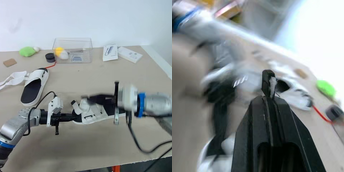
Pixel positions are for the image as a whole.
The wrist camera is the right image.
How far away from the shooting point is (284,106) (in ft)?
0.251

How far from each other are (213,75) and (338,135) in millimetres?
461

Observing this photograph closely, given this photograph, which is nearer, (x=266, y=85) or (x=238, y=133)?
(x=238, y=133)

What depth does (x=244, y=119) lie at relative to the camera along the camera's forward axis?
0.239ft

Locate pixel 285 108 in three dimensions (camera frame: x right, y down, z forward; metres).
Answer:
(0.014, 0.012, 0.075)

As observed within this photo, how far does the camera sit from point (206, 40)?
0.257 metres

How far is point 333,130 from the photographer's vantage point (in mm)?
472

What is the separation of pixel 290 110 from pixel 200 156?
18.9 centimetres

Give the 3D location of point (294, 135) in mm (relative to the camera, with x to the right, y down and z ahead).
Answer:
(16, 22, 62)

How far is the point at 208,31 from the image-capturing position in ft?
0.841

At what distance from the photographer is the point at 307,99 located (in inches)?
17.49

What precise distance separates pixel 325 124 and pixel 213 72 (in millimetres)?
418

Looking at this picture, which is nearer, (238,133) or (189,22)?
(238,133)

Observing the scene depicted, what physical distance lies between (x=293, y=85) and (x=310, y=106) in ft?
0.277

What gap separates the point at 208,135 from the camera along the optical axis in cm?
23.4

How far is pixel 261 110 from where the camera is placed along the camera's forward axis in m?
0.073

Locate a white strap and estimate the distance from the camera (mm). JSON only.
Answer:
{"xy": [272, 84], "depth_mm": 95}

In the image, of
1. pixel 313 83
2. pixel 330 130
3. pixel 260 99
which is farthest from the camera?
pixel 313 83
